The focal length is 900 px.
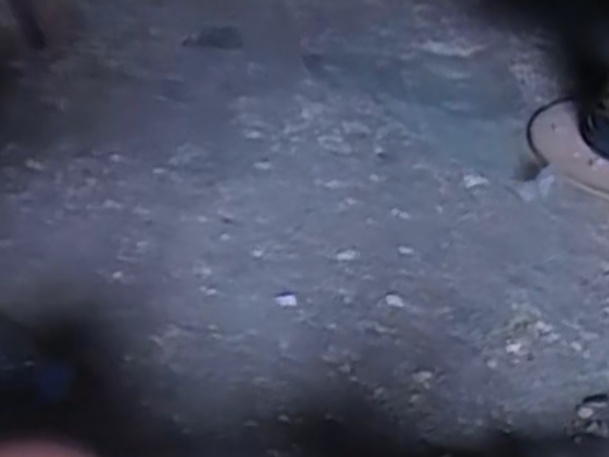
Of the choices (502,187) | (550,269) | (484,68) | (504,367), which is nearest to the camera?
(504,367)

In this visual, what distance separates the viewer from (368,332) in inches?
33.93

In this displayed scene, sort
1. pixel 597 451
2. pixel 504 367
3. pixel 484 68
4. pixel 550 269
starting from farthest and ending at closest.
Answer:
pixel 484 68 → pixel 550 269 → pixel 504 367 → pixel 597 451

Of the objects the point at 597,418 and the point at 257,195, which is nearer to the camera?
the point at 597,418

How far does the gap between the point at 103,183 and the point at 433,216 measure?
1.245ft

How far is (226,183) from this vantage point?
1046 mm

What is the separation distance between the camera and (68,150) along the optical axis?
3.615 ft

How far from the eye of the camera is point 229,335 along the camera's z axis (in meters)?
0.849

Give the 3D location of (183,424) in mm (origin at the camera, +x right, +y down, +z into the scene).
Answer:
(-101, 163, 743)

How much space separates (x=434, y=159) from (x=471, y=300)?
0.286 metres

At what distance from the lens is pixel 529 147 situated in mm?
1158

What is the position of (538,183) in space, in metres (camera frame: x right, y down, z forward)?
(0.276, -0.053, 1.051)

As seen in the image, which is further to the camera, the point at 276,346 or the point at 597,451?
the point at 276,346

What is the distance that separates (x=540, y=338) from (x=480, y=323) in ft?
0.197

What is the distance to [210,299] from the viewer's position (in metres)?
0.889

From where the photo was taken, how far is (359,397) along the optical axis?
2.558 feet

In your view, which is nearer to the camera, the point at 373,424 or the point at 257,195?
the point at 373,424

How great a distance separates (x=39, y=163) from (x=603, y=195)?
676 millimetres

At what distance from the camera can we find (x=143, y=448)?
2.346 feet

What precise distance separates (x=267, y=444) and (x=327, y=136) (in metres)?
0.542

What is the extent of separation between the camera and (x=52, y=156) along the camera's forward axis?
109.6 cm

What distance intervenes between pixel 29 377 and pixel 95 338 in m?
0.085

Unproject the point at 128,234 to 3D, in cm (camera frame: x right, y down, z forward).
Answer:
(-18.2, 0.7, 93.6)
